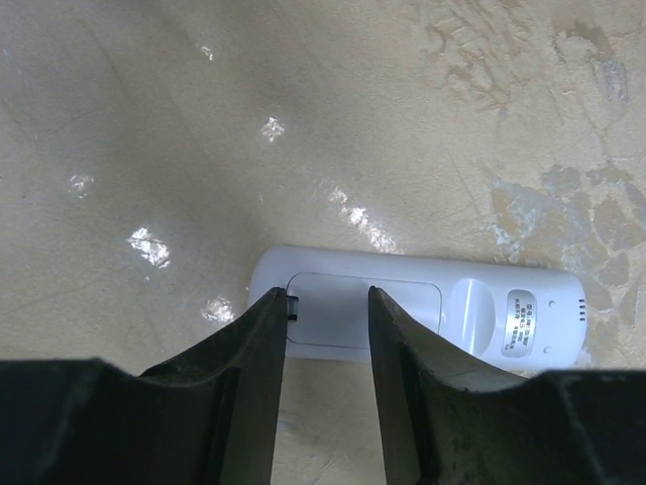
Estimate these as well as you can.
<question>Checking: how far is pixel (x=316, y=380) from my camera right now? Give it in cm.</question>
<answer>17.5</answer>
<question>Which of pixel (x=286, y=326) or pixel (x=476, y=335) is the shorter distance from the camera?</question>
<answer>pixel (x=286, y=326)</answer>
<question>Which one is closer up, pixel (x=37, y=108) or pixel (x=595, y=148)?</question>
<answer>pixel (x=37, y=108)</answer>
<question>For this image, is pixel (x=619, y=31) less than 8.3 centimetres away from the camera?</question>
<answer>no</answer>
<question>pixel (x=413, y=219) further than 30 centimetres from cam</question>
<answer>no</answer>
